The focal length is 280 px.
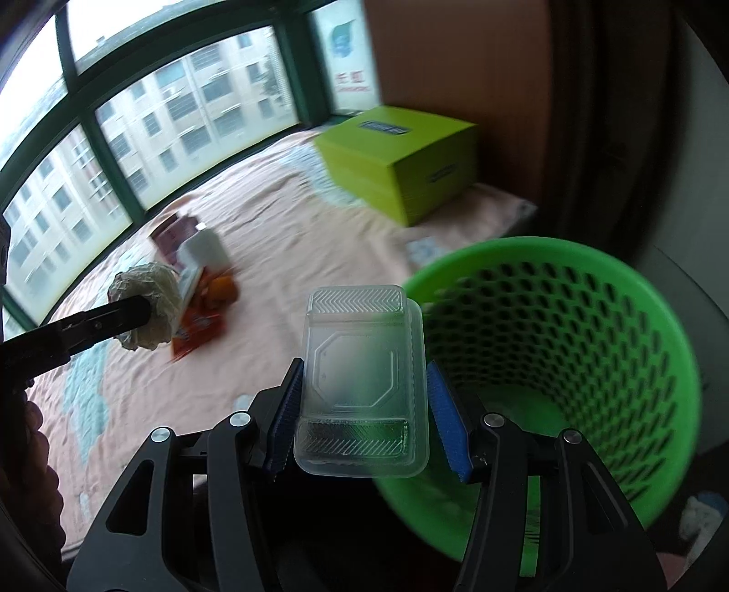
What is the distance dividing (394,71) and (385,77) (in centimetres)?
2.8

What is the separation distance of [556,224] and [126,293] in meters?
0.541

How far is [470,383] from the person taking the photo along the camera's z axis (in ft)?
1.155

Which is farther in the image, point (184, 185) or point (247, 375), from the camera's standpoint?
point (184, 185)

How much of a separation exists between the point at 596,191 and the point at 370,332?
66.7cm

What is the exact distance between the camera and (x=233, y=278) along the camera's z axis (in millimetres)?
336

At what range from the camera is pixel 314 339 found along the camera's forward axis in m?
0.114

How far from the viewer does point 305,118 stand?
76.1 cm

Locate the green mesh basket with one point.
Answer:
[569,364]

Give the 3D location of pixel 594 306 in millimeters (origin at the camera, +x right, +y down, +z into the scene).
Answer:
(230, 13, 215)

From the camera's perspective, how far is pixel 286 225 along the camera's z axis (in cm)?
39.0

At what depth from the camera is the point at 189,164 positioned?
2.118ft

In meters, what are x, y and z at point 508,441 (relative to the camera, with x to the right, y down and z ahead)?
(0.039, 0.041, 0.063)

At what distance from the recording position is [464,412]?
79 millimetres

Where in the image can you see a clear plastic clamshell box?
(362, 378)

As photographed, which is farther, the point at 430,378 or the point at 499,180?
the point at 499,180

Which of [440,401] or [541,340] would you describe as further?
[541,340]

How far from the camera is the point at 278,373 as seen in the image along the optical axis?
23.3 cm

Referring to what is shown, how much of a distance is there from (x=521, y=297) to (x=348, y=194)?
29.0 centimetres
